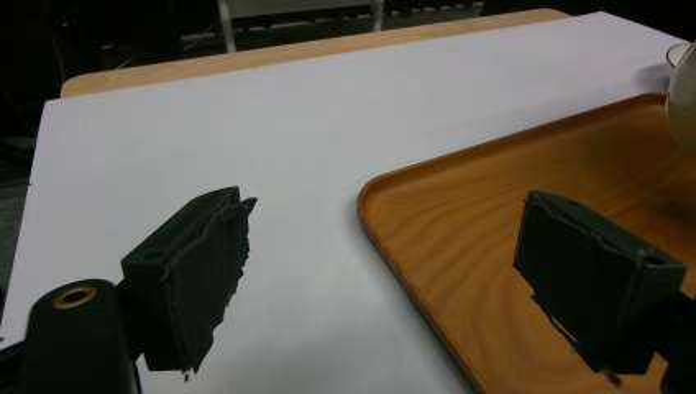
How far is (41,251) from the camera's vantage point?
0.219 meters

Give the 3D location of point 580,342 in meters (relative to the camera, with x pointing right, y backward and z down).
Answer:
(0.050, -0.077, 0.032)

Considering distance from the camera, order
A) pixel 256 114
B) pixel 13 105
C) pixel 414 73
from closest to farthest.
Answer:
pixel 256 114, pixel 414 73, pixel 13 105

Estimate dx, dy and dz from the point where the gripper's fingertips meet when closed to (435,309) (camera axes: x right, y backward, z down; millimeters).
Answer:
(39, -84, 55)

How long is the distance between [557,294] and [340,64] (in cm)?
38.7

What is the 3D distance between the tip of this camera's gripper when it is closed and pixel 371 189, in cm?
14.1

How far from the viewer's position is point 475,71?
422mm

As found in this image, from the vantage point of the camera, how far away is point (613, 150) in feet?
1.024

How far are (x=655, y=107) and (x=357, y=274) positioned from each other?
37.5 centimetres

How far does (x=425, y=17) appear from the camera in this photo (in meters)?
2.083

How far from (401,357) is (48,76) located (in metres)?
1.504

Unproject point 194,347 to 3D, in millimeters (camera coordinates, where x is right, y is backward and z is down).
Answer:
(-31, -71, 30)

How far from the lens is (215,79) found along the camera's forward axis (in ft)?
1.264

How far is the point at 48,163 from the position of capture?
27.9cm

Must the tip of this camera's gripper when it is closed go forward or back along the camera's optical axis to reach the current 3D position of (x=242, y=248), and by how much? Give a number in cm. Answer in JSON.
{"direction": "back", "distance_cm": 2.0}

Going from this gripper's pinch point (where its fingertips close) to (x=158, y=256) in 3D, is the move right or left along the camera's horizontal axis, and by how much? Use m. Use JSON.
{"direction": "left", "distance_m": 0.045}

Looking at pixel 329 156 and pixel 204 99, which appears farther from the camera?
pixel 204 99

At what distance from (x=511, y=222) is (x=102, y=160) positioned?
1.036 feet

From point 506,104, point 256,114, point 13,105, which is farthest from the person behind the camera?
point 13,105

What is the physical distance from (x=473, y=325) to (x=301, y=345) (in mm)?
92

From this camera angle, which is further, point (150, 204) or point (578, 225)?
point (150, 204)

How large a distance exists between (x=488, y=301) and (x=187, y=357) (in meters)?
0.175

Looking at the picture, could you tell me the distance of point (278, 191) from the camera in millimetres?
264

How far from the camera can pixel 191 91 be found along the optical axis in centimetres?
36.6

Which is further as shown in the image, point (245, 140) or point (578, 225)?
point (245, 140)

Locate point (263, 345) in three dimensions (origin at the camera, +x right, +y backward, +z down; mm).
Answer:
(-43, -182, 76)

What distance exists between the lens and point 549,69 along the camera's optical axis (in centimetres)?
43.1
